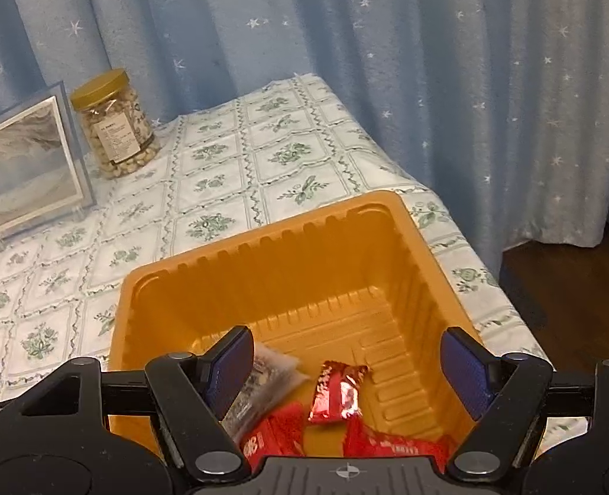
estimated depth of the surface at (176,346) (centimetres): 32.2
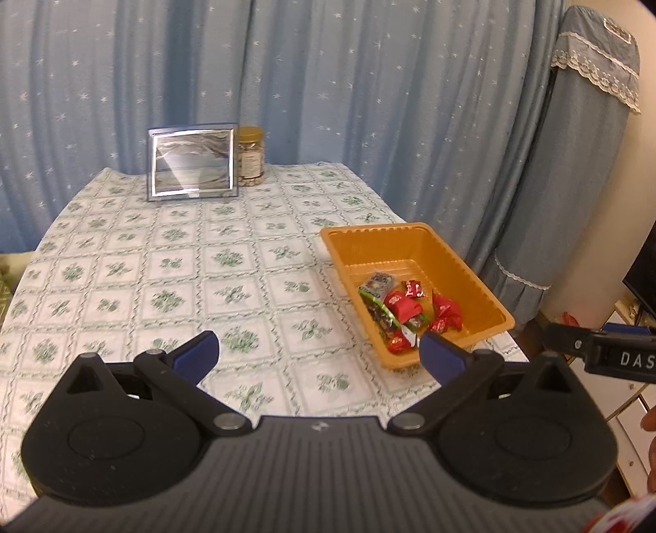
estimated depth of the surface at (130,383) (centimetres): 8.0
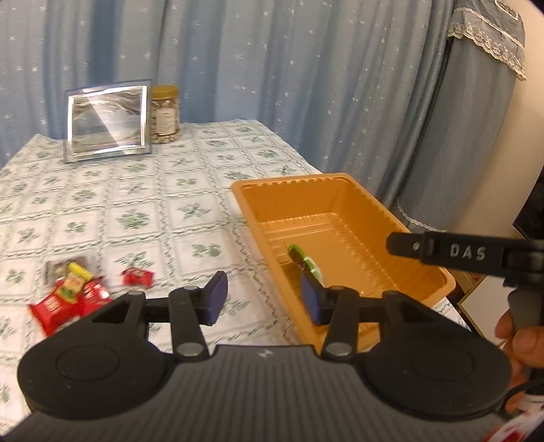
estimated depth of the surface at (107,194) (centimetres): 38.9
